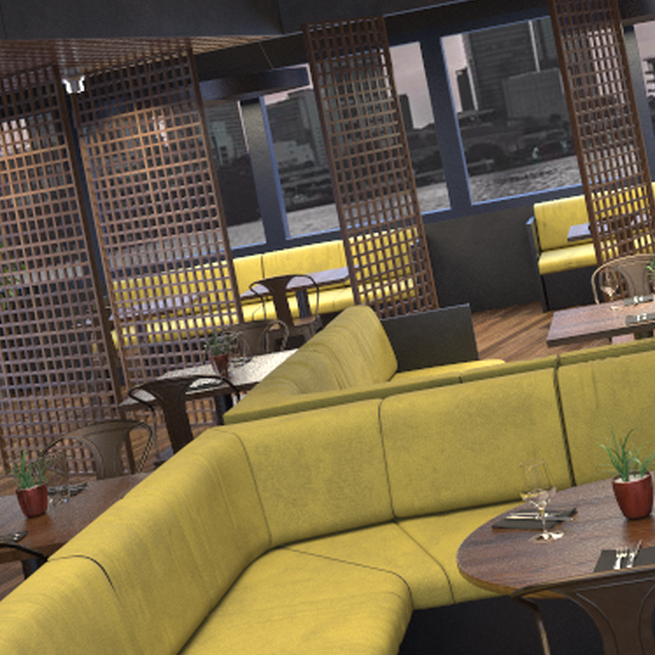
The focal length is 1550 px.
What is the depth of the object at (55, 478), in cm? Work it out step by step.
Endpoints: (54, 445), (60, 502)
Real size ≈ 21.7 cm
Size in the image = √((60 − 54)² + (502 − 445)²) = 57 px
Distance from the camera = focal length × real size / size in the image = 1550 × 21.7 / 57 = 590.1 cm
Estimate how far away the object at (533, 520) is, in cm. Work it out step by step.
Endpoints: (497, 515), (572, 518)
Real size ≈ 21.3 cm
Size in the image = √((572 − 497)² + (518 − 515)²) = 75 px
Distance from the camera = focal length × real size / size in the image = 1550 × 21.3 / 75 = 440.2 cm
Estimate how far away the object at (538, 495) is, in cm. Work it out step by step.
Endpoints: (537, 459), (546, 541)
Real size ≈ 22.3 cm
Size in the image = √((546 − 537)² + (541 − 459)²) = 82 px
Distance from the camera = focal length × real size / size in the image = 1550 × 22.3 / 82 = 421.5 cm
